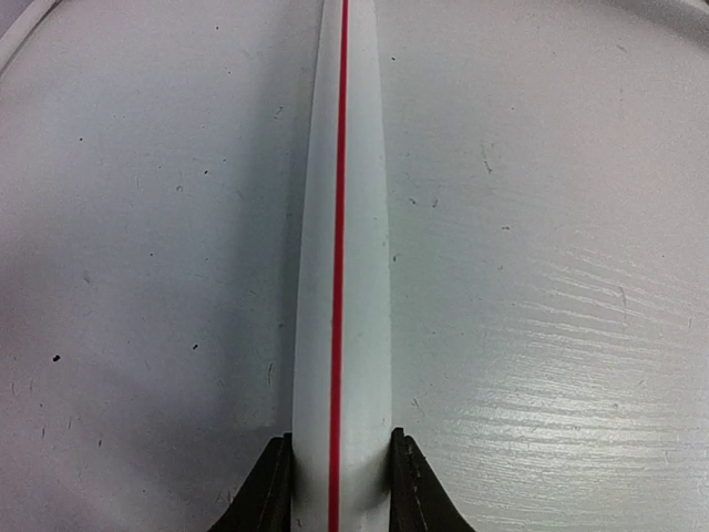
1. If I drew a straight line from the surface at x=96, y=415 to the surface at x=470, y=257, how long would it be? Use centimetres. Roughly is fine.
14
2. Ranking the surface at x=470, y=257 and the surface at x=536, y=65 by distance from the camera, which comes out farther?
surface at x=536, y=65
3. Looking at this photo, what's the depth of the surface at x=147, y=253? Use centimetres. Roughly is fine.
13
